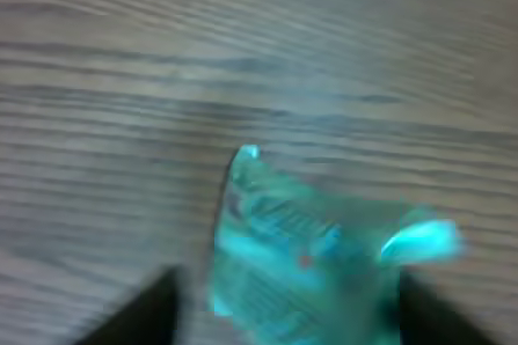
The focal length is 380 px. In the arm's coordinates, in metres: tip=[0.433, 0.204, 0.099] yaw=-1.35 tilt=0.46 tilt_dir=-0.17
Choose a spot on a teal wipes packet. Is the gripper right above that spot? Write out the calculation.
Teal wipes packet: pixel (315, 247)
Spot straight below the gripper: (251, 215)
Offset right in the image ≈ 0.032 m
Offset up in the image ≈ -0.015 m
Image right, in the arm's axes = (cos(yaw), sin(yaw)) = (cos(-1.35), sin(-1.35)) = (0.219, -0.976)
Image up, in the arm's axes = (-sin(yaw), cos(yaw)) = (0.976, 0.219)
Move = offset right · image right + offset up · image up = 0.032 · (0.219, -0.976) + (-0.015) · (0.976, 0.219) = (-0.008, -0.035) m
Goal = tip + move = (0.433, 0.204) + (-0.008, -0.035) = (0.425, 0.169) m
Distance to move = √((-0.008)² + (-0.035)²) = 0.036 m
Lined up (within 0.02 m)? 0.036 ≥ 0.02, so no
